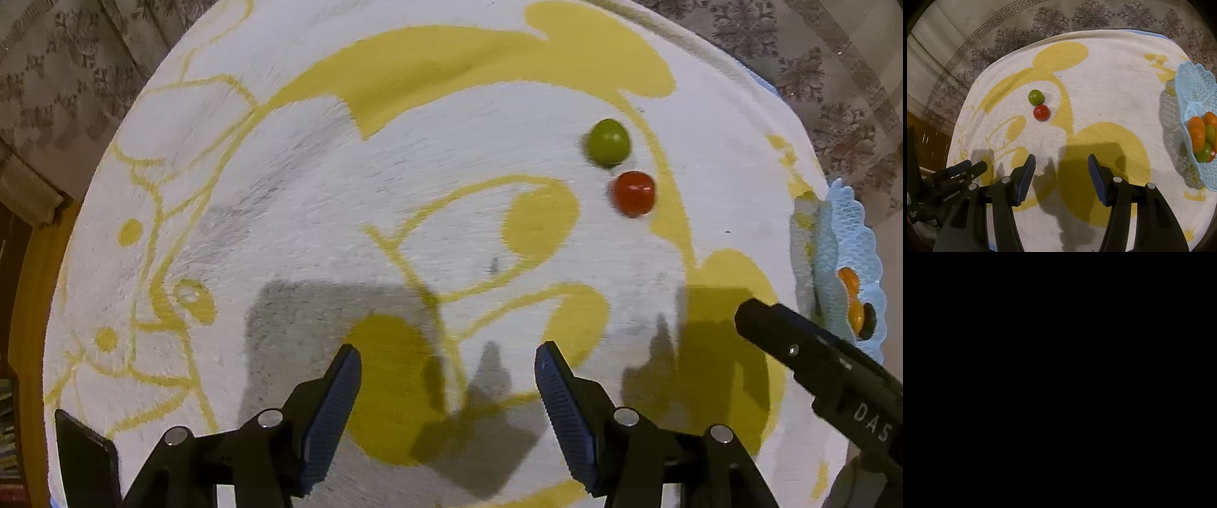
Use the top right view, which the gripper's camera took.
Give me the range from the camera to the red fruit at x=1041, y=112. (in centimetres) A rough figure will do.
19 centimetres from the camera.

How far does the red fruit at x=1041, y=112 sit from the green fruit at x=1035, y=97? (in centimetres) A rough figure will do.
About 4 centimetres, straight-line.

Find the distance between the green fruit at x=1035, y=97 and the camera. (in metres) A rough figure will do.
Roughly 0.21 metres.

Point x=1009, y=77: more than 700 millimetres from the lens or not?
No.

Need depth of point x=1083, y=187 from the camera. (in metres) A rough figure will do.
About 0.15 metres from the camera.

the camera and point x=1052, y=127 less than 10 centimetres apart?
No.

